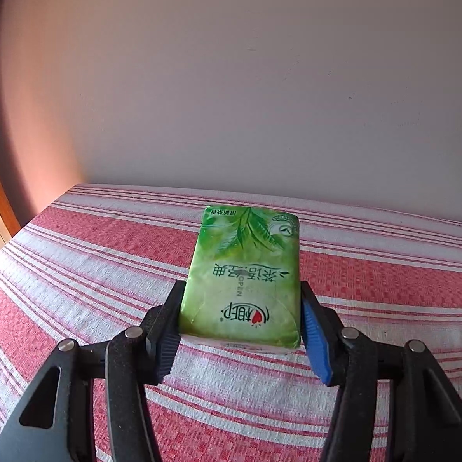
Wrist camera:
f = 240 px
Operator: Across, is the green tissue pack bigger than 10 cm? Yes or no?
Robot: no
Operator: From where this photo was taken, how far away is the green tissue pack (cm)?
Robot: 9.9 cm
